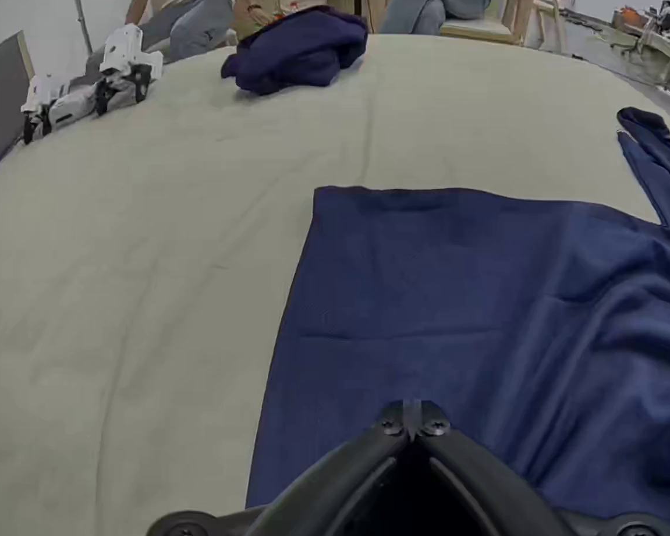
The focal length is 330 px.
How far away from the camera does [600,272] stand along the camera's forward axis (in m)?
0.200

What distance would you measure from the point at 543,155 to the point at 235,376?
39.3cm

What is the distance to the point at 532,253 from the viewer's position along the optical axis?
0.747ft

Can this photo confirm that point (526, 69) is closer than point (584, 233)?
No

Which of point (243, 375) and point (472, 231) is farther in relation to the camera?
point (472, 231)

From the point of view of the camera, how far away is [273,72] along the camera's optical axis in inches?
18.76

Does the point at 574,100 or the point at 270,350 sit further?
the point at 574,100

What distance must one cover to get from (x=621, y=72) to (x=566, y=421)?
12.170 feet

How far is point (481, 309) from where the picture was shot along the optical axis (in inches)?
8.29

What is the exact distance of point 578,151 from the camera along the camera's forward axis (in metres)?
0.328

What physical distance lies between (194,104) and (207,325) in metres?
0.469

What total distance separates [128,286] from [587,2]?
323.25 inches

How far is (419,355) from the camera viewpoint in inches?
7.81

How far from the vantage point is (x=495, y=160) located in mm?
322

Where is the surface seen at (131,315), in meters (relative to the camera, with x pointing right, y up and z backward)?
(-0.176, -0.040, -0.253)

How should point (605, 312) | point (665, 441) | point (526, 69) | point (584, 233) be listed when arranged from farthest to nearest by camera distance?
point (526, 69) > point (584, 233) > point (605, 312) > point (665, 441)

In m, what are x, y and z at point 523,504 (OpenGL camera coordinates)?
(0.036, -0.051, -0.050)

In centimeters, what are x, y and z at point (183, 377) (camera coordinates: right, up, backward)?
(-10.9, -7.5, -21.3)

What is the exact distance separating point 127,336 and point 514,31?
55.20 inches

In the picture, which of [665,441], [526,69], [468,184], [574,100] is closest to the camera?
[665,441]

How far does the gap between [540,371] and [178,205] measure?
364mm

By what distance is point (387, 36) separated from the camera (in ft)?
2.332

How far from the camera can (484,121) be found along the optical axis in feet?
1.250
